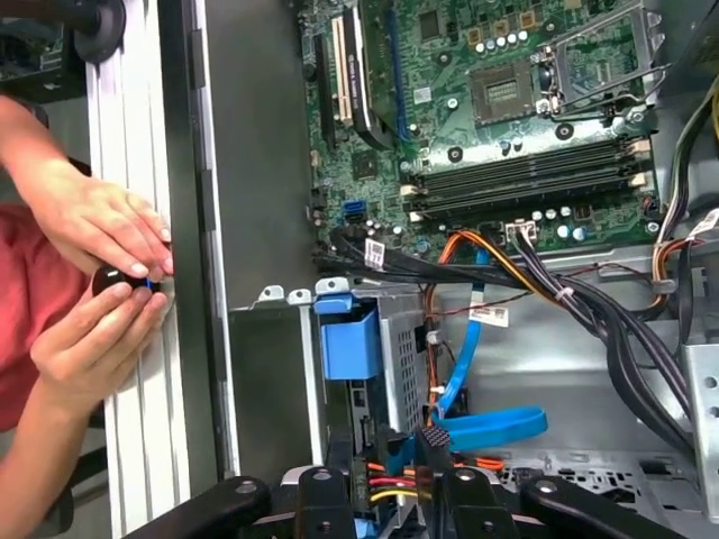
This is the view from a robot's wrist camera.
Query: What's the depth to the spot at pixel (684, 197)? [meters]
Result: Roughly 0.273 meters.
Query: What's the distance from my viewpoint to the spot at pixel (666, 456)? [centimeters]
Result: I'd estimate 28.9 centimeters.
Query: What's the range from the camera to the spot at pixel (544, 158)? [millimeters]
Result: Roughly 302 millimeters from the viewpoint.
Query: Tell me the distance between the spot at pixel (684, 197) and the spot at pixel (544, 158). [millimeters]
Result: Straight line: 87 millimeters.
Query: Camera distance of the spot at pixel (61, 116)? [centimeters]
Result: 173.2 centimeters.
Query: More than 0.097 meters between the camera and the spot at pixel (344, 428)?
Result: yes
